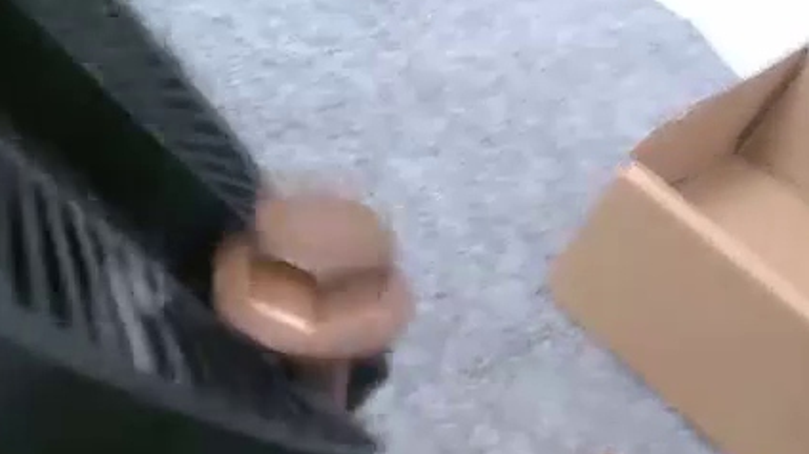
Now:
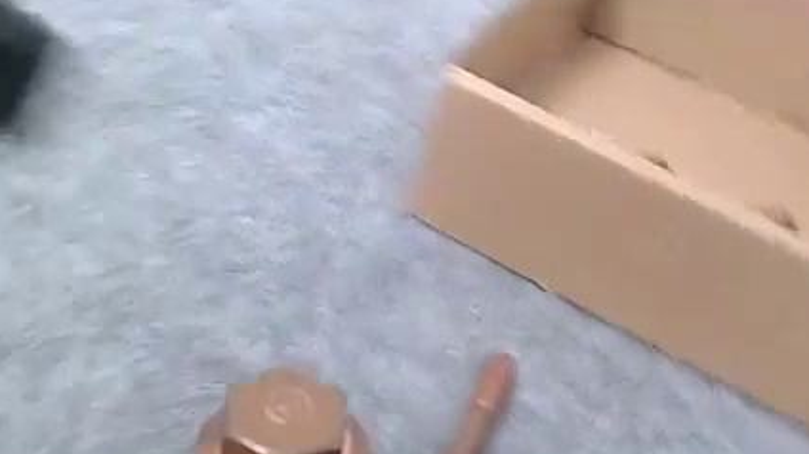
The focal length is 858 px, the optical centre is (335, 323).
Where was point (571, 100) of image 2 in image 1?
[725, 218]
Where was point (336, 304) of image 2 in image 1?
[461, 366]
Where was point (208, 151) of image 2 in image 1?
[364, 184]
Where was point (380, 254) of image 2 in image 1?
[511, 327]
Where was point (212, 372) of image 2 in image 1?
hidden
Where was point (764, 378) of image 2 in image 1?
out of view
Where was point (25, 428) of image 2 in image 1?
hidden
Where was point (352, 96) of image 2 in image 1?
[509, 163]
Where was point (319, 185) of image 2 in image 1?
[463, 244]
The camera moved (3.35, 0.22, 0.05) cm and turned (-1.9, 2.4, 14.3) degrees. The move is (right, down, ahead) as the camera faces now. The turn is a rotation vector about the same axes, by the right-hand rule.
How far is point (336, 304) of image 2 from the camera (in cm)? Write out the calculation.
Match in image 1: (461, 366)
Lens distortion: small
Without the rotation = (461, 366) rotated by (1.9, -2.4, -14.3) degrees = (428, 310)
Disparity in x = 428 − 336 = 92 px
Pixels from centre = 428 − 335 = 93 px
Depth = (focal length × move right − pixels from centre × move ahead) / disparity = (858 × 3.35 − 93 × 0.05) / 92 = (2874.3 − 4.65) / 92 = 2869.65 / 92 = 31.2 cm
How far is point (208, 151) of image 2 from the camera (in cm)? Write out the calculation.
Match in image 1: (364, 184)
Lens distortion: small
Without the rotation = (364, 184) rotated by (1.9, -2.4, -14.3) degrees = (289, 156)
Disparity in x = 289 − 208 = 81 px
Pixels from centre = 289 − 335 = -46 px
Depth = (focal length × move right − pixels from centre × move ahead) / disparity = (858 × 3.35 − (-46) × 0.05) / 81 = (2874.3 − (-2.3)) / 81 = 2876.6 / 81 = 35.5 cm
